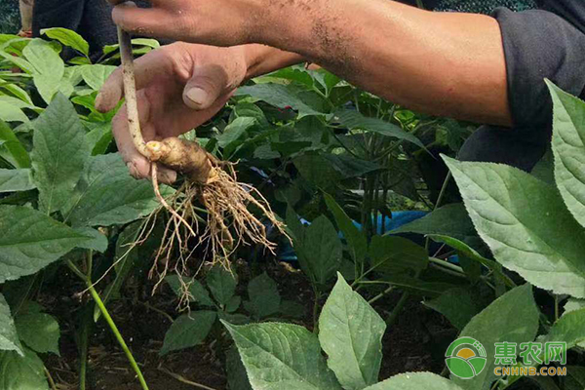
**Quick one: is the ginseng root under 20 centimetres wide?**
Yes

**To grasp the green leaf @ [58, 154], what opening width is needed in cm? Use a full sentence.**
A gripper closing on the green leaf @ [58, 154] needs an opening of about 4.5 centimetres.

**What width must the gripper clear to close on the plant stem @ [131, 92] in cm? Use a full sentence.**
The real-world width of the plant stem @ [131, 92] is close to 1.0 centimetres.

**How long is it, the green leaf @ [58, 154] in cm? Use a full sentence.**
End to end, the green leaf @ [58, 154] spans about 9.3 centimetres.

